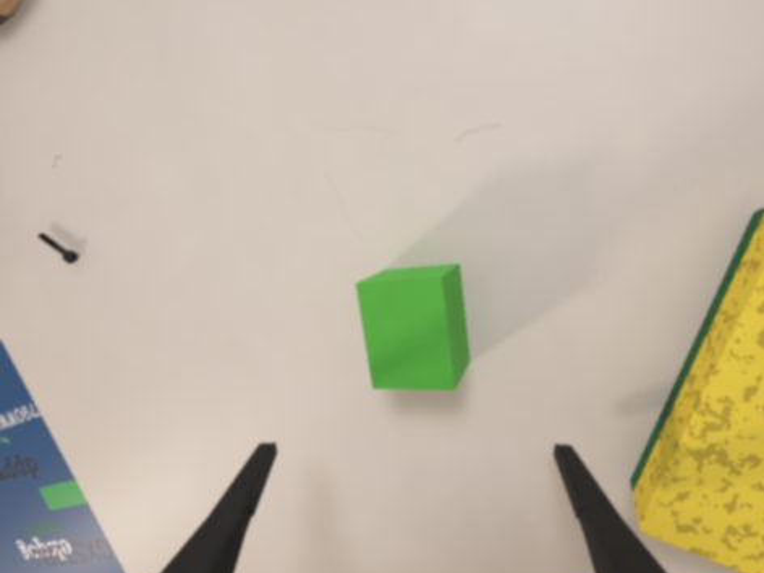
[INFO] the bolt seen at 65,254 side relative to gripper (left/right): Left.
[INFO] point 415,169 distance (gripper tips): 9.0 cm.
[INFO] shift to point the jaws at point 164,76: Left 9.3 cm; up 10.6 cm.
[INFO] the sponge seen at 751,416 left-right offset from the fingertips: Right 8.3 cm.
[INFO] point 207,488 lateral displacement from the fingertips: Left 9.9 cm.
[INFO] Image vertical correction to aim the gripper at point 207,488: Down.
